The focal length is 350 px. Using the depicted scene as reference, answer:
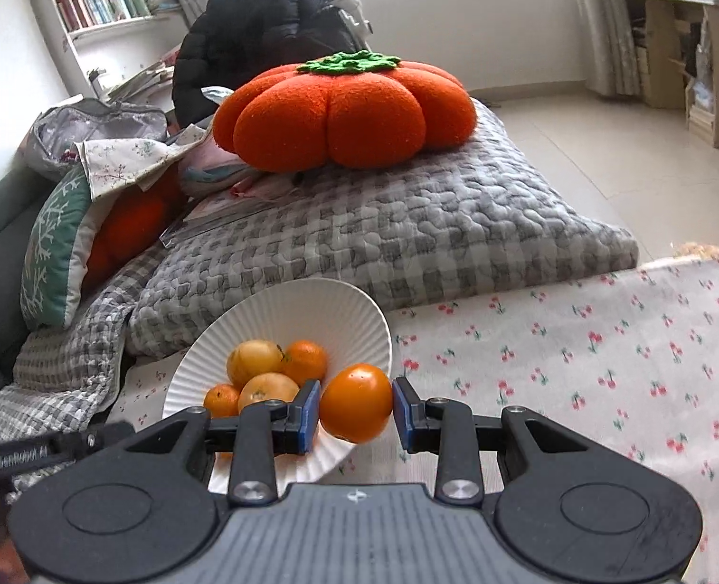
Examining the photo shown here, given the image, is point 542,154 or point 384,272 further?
point 542,154

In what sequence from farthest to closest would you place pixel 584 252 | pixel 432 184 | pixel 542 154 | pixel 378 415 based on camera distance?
pixel 542 154 > pixel 432 184 > pixel 584 252 > pixel 378 415

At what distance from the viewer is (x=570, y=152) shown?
1.190 meters

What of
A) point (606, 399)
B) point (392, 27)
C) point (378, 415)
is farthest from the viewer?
point (392, 27)

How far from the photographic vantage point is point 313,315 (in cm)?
31.5

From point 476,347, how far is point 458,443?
0.666 ft

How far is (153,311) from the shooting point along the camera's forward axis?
0.381m

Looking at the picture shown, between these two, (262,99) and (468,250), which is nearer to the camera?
(468,250)

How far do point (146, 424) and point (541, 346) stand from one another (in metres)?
0.402

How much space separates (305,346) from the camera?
0.900 feet

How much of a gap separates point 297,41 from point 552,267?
888 mm

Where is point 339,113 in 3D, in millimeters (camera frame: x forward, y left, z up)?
(345, 21, 192)

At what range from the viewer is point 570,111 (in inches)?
58.35

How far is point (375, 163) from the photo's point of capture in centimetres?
37.9

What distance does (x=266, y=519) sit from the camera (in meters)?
0.048

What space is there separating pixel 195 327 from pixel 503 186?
36.2 centimetres

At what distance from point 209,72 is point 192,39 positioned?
0.596 ft

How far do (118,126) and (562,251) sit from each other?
109.3 centimetres

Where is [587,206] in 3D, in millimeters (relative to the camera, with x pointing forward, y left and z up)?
(927, -721, 277)

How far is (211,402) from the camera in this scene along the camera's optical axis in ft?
0.840

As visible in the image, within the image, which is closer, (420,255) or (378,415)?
(378,415)

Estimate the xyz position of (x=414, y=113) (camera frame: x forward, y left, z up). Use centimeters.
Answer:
(34.6, -6.0, 19.4)

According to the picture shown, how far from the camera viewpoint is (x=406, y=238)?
0.312 metres
